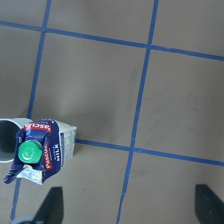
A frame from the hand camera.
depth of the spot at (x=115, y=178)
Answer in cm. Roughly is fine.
That's 50cm.
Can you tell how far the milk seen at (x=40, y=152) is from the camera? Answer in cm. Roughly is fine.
Roughly 30cm.
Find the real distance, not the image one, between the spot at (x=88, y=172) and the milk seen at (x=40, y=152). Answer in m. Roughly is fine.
Roughly 0.22m in a straight line.
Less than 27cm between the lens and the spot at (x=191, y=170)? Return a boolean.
False
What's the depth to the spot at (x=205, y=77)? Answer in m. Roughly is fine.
0.49m.
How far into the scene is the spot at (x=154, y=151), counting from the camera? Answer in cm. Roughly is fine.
The depth is 50cm.
